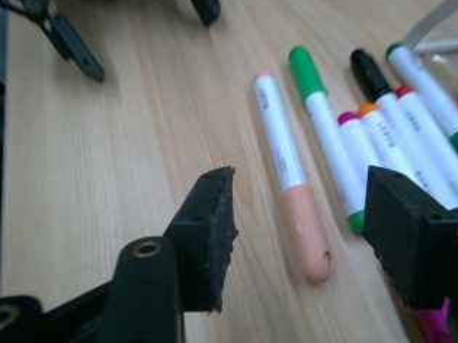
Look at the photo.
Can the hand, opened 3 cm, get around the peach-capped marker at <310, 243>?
yes
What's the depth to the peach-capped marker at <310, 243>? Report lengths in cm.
Looking through the camera, the peach-capped marker at <310, 243> is about 15.2 cm away.
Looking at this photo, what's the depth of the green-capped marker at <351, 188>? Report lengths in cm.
The z-distance from the camera to the green-capped marker at <351, 188> is 16.8 cm.
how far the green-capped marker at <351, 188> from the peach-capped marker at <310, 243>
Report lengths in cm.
The direct distance between the green-capped marker at <351, 188> and the peach-capped marker at <310, 243> works out to 3.8 cm.
